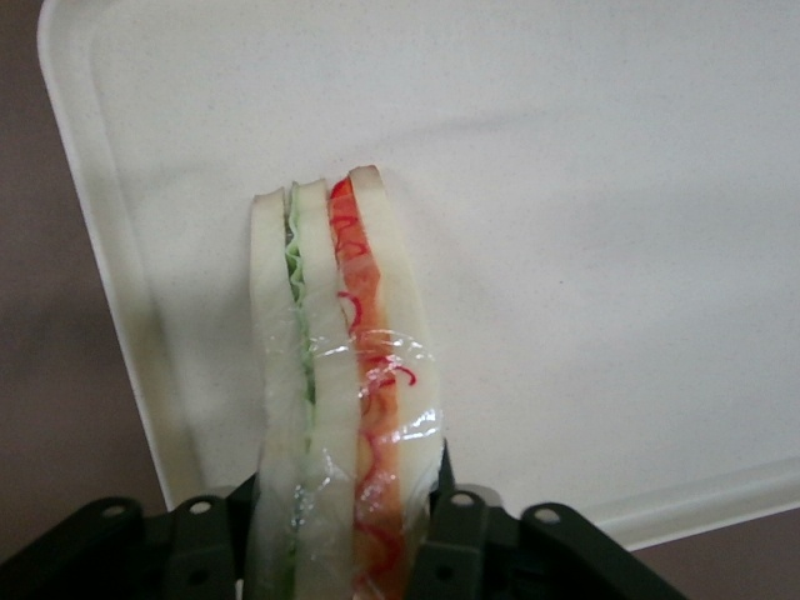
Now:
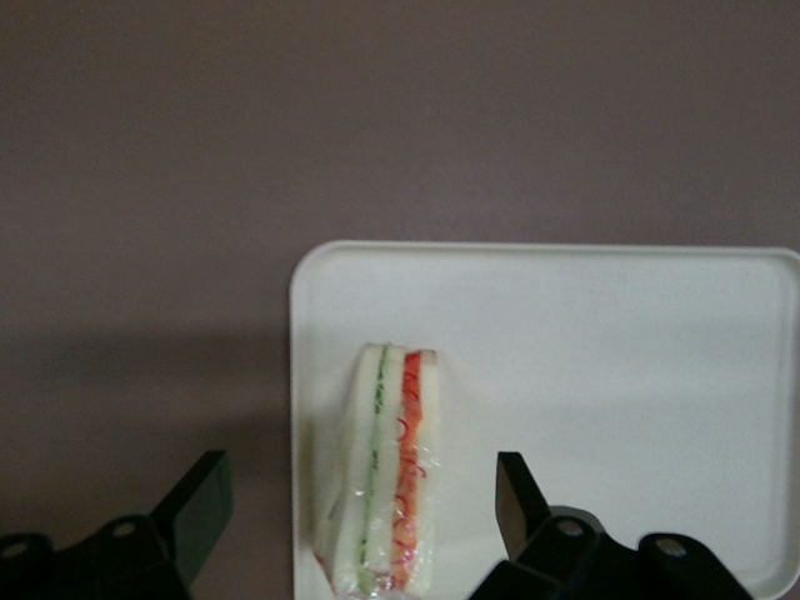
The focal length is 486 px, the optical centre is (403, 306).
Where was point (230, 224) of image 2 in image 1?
out of view
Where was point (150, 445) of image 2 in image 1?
out of view
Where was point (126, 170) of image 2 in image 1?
out of view
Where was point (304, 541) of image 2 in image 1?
hidden
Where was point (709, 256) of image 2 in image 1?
out of view
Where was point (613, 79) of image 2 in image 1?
out of view
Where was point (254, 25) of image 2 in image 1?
out of view
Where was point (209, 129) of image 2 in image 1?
out of view
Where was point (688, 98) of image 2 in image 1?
out of view
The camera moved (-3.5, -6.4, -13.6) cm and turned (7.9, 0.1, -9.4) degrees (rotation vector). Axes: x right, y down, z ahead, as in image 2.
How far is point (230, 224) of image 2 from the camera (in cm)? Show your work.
In image 1: out of view, so can't triangulate
Depth ≈ 30.9 cm
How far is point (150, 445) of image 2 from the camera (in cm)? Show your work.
In image 1: out of view, so can't triangulate
Depth ≈ 31.0 cm
